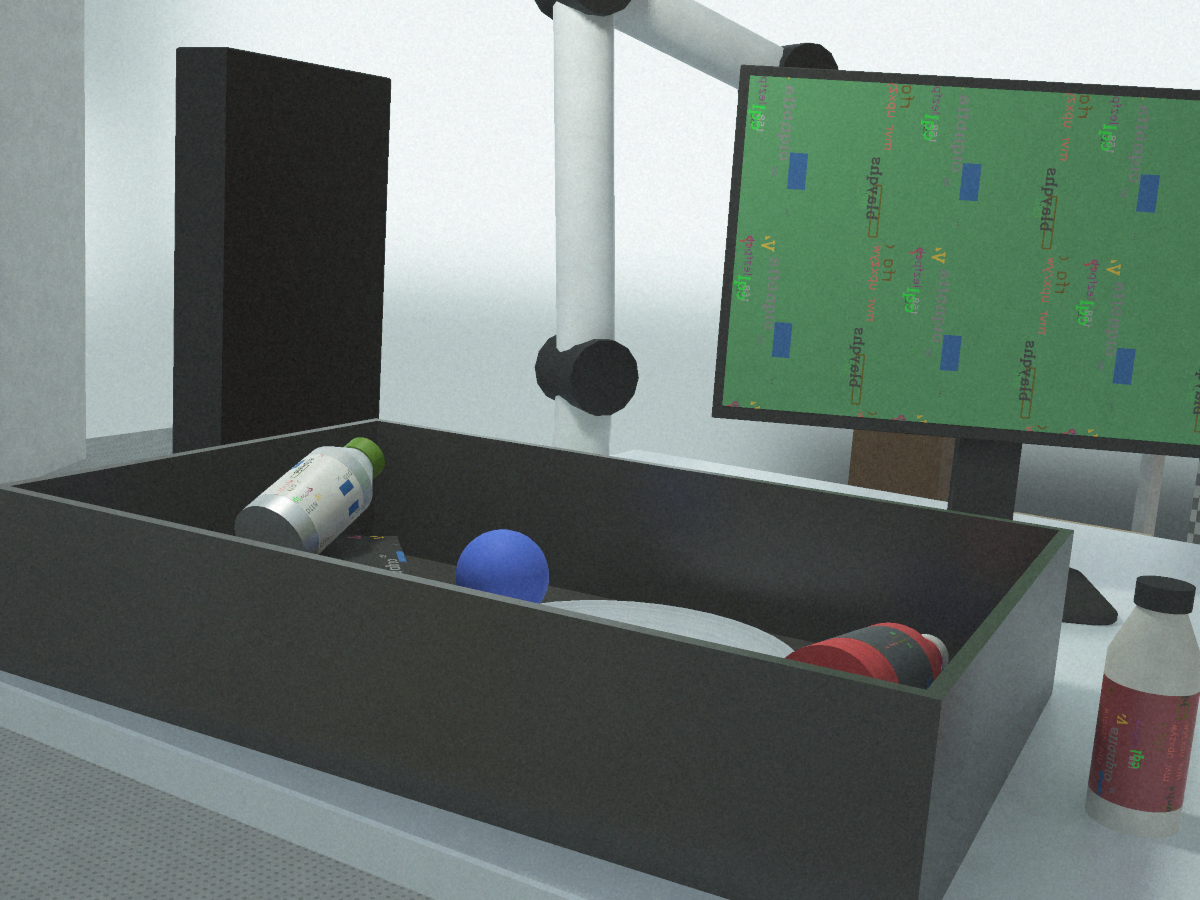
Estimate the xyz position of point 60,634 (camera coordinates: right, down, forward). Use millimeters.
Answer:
(-334, 114, 810)

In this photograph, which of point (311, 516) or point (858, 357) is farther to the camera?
point (858, 357)

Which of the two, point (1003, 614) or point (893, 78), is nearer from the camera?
point (1003, 614)

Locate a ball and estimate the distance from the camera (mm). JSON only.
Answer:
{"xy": [504, 566], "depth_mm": 905}

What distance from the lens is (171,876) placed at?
228.9 centimetres

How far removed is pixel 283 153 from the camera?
2879mm

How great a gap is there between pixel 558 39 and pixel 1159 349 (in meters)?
0.664

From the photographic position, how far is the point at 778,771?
0.598m

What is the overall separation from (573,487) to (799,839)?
51.7 cm

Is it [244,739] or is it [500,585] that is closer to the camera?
[244,739]

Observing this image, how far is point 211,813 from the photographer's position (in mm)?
2530

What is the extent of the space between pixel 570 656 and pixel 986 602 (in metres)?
0.414

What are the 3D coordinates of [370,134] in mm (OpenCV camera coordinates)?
(-546, -751, 3111)

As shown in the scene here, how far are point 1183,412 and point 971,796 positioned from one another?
611 mm

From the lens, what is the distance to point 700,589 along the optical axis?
1039 mm

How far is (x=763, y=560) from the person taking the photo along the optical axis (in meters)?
1.010

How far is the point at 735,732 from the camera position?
605 millimetres

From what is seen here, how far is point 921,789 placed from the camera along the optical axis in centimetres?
56.7
